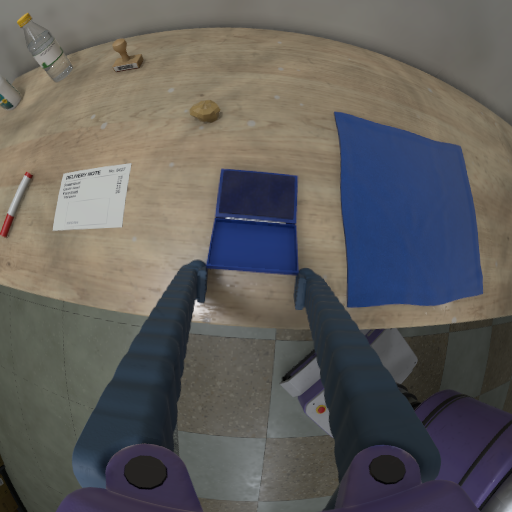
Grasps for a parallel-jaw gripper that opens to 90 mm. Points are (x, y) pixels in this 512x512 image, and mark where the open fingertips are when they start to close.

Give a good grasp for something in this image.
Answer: [[181, 115], [229, 115]]

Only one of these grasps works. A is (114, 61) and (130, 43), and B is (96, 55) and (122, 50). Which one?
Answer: A

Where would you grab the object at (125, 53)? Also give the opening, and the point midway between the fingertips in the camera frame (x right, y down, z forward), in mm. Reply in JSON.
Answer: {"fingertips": [[108, 54], [137, 48]], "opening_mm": 67, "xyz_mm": [-264, -406, 314]}

